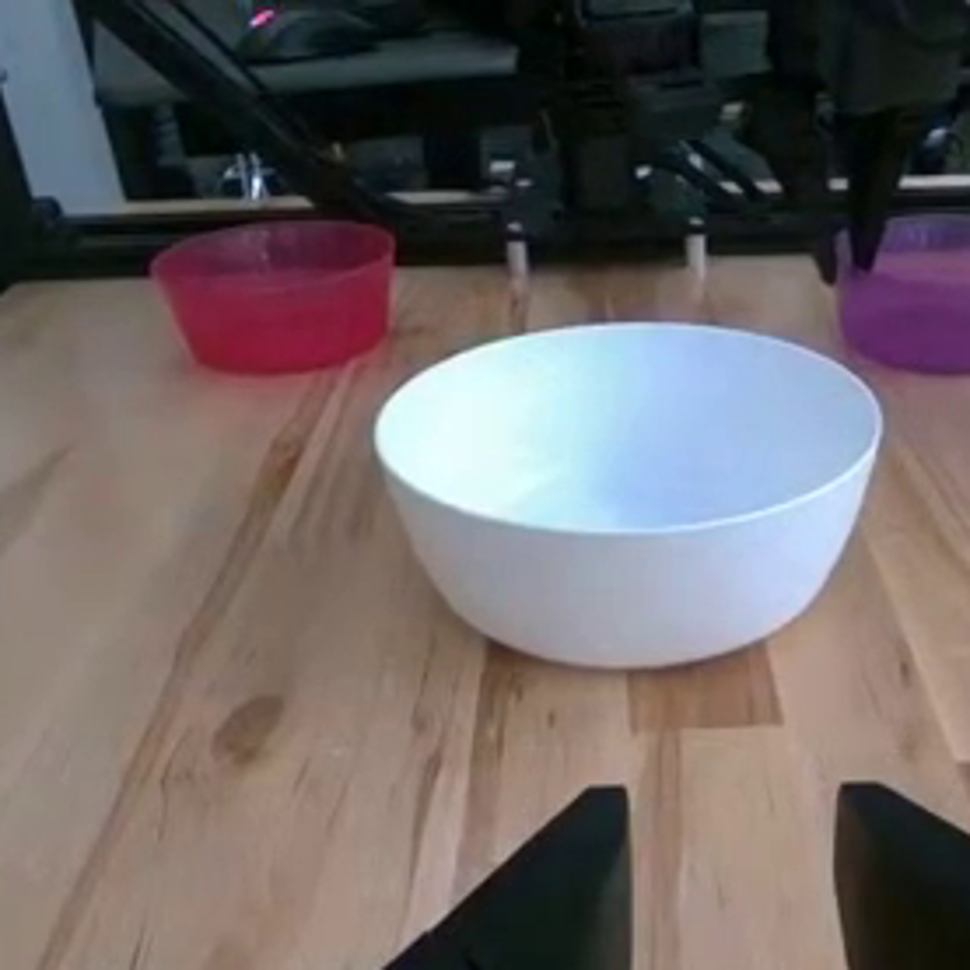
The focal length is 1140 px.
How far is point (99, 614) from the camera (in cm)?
38.8
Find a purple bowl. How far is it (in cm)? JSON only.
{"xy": [950, 313], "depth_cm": 52.0}
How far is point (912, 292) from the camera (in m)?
0.521
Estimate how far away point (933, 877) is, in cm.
8.3
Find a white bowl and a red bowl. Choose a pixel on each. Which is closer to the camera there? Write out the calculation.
White bowl: pixel (625, 460), depth ≈ 43.1 cm
Red bowl: pixel (274, 285), depth ≈ 54.5 cm
Depths: 43.1 < 54.5
Closer to the camera: white bowl
